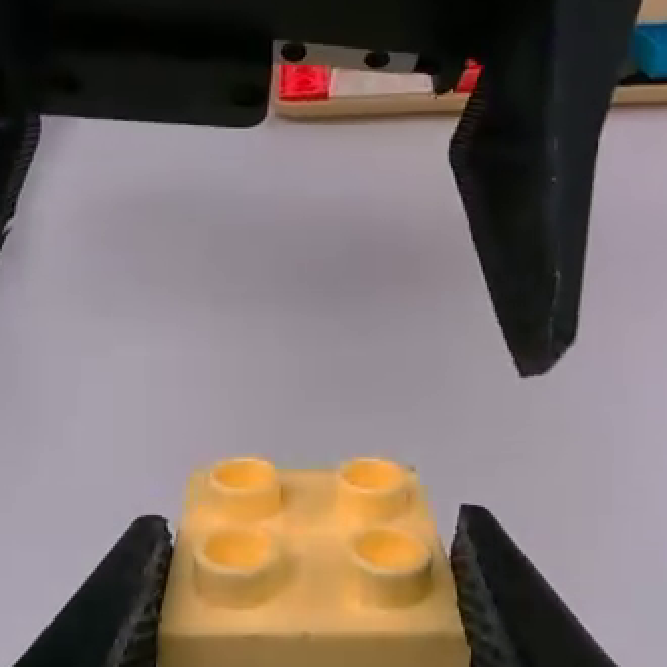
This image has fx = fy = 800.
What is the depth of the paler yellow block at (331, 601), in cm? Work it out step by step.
Actual size ≈ 2.9 cm
Edge pixels: (164, 601), (455, 601)
Size in pixels = 455 − 164 = 291 px
Distance from the camera = focal length × actual size ÷ size in pixels = 800 × 2.9 ÷ 291 = 8.0 cm
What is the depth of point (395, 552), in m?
0.084
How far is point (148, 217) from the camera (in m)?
0.434
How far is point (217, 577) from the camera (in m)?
0.078
